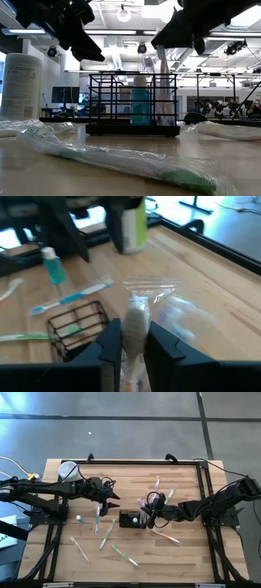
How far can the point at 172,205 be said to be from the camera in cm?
314.0

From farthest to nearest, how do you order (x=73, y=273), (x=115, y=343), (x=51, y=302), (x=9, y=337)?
(x=73, y=273), (x=51, y=302), (x=9, y=337), (x=115, y=343)

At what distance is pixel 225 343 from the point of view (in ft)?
0.971

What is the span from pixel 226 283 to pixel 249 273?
0.224 ft

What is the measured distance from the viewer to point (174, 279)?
41.9 centimetres

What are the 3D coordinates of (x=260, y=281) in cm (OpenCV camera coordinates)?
(27.7, -2.7, 39.8)

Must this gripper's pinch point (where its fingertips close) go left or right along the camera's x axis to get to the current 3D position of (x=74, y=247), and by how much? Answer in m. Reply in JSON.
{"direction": "left", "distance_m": 0.067}

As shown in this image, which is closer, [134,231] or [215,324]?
[215,324]

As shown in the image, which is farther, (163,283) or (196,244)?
(196,244)

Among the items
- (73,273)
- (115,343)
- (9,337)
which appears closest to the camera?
(115,343)

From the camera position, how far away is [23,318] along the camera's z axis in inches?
13.93

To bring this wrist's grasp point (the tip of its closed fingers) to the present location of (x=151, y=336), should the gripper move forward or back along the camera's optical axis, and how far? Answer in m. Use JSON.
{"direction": "back", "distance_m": 0.028}

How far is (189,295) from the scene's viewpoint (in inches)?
14.92

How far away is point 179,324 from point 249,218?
2915 millimetres

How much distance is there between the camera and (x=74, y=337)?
0.314 meters

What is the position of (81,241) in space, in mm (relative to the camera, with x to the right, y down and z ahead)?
(-55, -58, 191)

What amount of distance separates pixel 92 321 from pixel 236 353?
246 mm

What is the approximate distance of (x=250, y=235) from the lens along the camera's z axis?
2.201 metres

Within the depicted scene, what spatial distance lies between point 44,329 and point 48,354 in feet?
0.190

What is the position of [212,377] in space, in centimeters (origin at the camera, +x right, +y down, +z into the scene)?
(1.8, 1.8, 4.1)

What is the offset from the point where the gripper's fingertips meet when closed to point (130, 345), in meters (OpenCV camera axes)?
(-0.002, 0.008, -0.017)

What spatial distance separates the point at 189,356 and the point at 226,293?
0.360 metres

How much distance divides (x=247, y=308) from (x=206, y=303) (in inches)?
2.76

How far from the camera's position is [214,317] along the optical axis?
1.096ft

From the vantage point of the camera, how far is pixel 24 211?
7.53 inches

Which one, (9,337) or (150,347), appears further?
(9,337)

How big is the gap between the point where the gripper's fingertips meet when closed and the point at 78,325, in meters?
0.248
